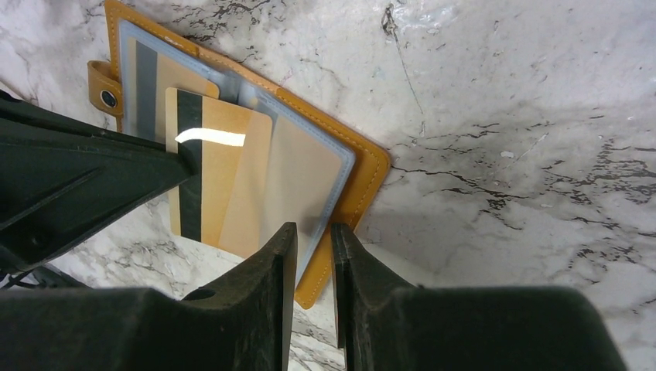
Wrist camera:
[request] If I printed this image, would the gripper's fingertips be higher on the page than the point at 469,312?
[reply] yes
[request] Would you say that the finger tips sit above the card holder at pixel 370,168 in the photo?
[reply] no
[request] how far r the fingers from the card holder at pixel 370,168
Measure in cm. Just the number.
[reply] 3.8
